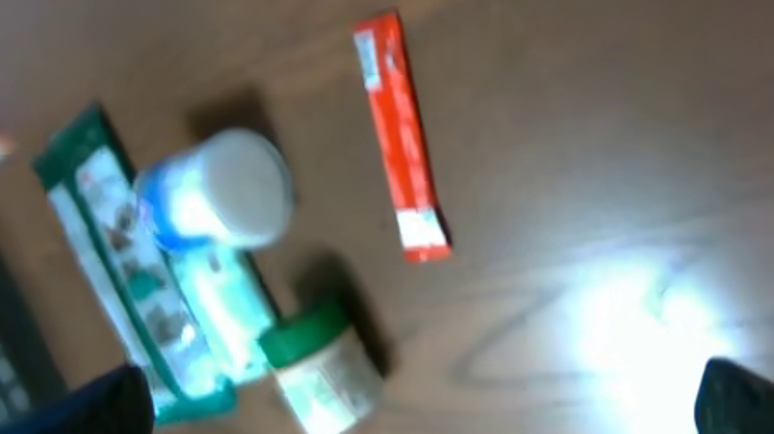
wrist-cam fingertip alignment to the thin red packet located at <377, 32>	1.0 in to the left / 1.3 in up
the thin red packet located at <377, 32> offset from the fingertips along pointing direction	10.9 in
